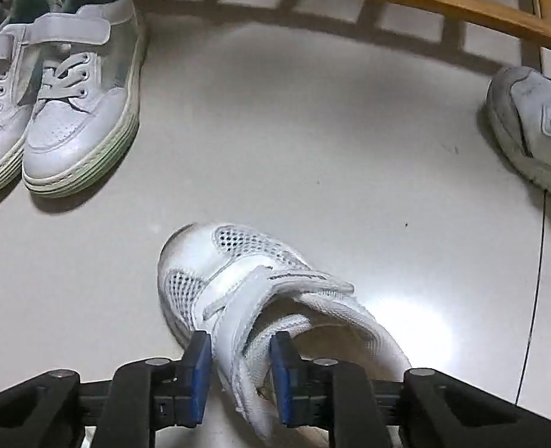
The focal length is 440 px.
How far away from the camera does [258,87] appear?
29.6cm

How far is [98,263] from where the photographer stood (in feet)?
0.823

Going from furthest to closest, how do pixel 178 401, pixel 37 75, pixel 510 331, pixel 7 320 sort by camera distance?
pixel 37 75 > pixel 7 320 > pixel 510 331 > pixel 178 401

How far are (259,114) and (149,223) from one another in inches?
3.94

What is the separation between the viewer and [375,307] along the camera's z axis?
0.224 meters

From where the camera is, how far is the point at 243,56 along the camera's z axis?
0.312m

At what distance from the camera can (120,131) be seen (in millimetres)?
269

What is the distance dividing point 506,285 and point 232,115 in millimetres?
200

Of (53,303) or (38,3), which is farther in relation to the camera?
(38,3)

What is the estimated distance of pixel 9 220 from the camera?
0.272 m

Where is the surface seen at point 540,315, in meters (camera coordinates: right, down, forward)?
(0.147, 0.049, 0.211)

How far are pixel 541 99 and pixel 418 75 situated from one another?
0.302 ft

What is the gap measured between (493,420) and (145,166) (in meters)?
0.252

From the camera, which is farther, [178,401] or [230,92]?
[230,92]

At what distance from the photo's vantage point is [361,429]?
0.069m

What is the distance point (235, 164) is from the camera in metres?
0.271

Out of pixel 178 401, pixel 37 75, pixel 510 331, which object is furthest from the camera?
pixel 37 75

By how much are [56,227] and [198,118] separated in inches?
4.71

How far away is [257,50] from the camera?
0.313 m

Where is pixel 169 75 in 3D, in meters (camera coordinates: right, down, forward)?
(-0.077, -0.111, 0.312)

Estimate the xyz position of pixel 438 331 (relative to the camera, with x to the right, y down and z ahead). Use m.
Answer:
(0.085, 0.055, 0.215)

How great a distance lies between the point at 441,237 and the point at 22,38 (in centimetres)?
31.4

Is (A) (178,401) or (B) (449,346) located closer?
(A) (178,401)
